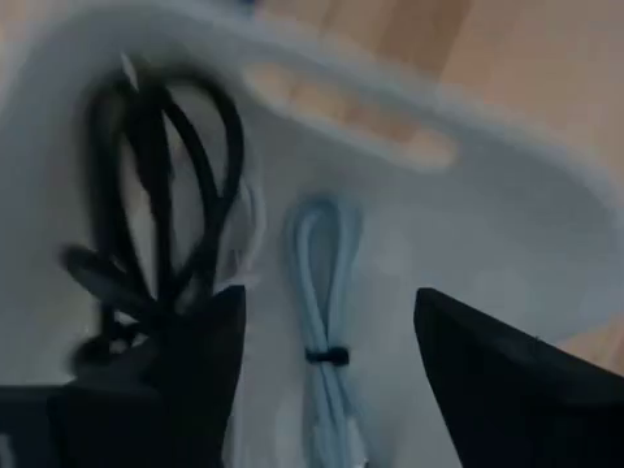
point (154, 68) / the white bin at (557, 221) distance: 6 in
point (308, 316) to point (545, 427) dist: 4 in
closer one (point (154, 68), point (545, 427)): Point (545, 427)
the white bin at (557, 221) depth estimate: 6 in
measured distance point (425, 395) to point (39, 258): 6 in
